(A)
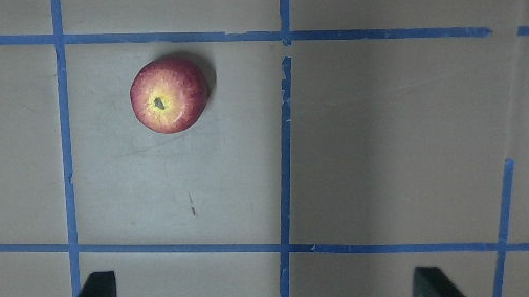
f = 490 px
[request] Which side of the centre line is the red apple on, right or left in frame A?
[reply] left
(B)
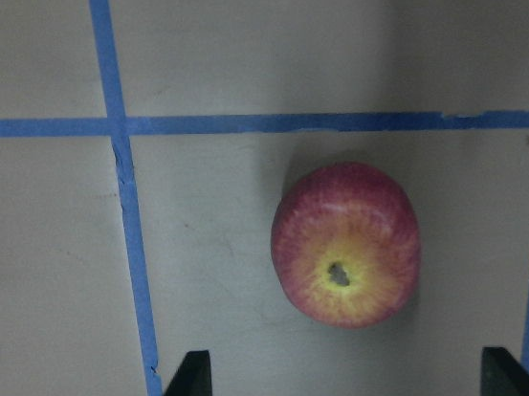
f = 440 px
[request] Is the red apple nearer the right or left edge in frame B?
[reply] right
